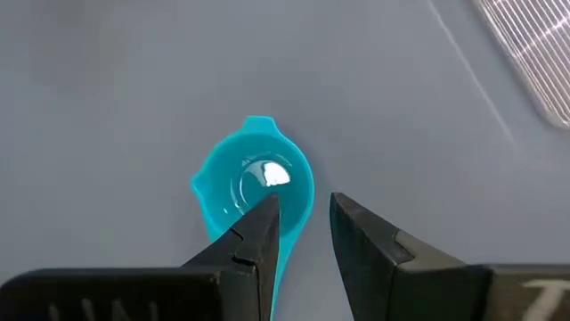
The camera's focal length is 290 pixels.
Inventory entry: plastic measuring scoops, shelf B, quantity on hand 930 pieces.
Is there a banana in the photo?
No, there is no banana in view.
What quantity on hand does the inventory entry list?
930 pieces
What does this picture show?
A robot gripper's dark jaws are over a grey surface with a turquoise ladle-like scoop on it, and part of a metal wire rack is visible in the top right corner.
What's the z-distance of the teal cup seen at [251, 188] from the camera, in millimetres?
187
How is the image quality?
Slightly soft, but clear enough
